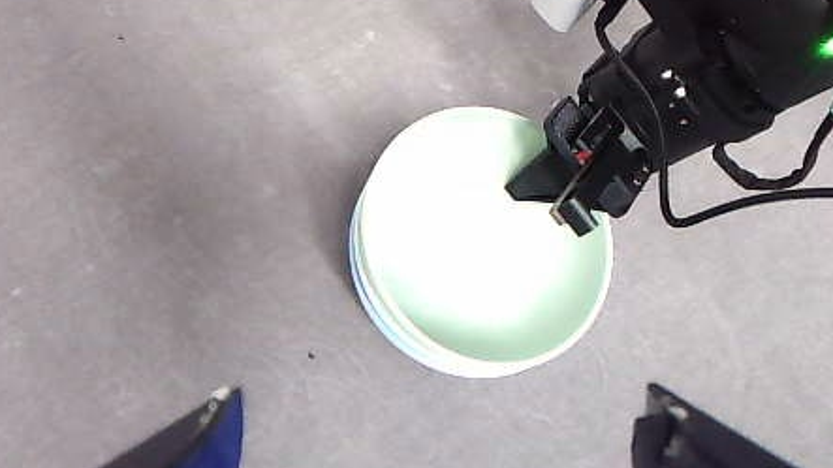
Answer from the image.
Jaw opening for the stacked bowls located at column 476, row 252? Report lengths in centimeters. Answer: Around 11.0 cm across.
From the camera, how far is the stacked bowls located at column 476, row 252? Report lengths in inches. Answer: It's about 18.1 in away.
